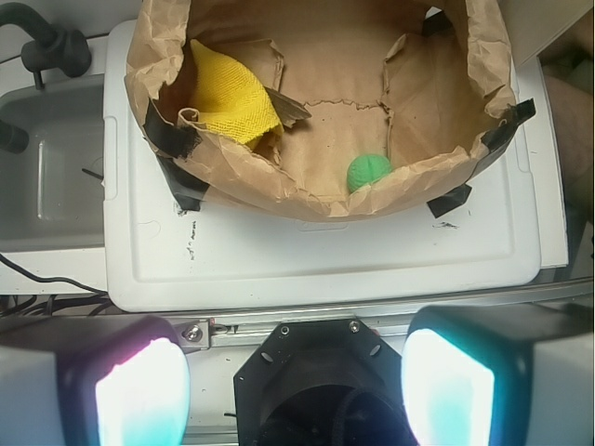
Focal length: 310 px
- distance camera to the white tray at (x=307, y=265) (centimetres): 28.4
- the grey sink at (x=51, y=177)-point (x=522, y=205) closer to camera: point (x=522, y=205)
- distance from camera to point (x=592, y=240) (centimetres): 28.7
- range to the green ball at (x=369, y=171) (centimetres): 25.1
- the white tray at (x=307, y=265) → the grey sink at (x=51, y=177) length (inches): 13.6
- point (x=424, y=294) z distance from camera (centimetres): 27.8
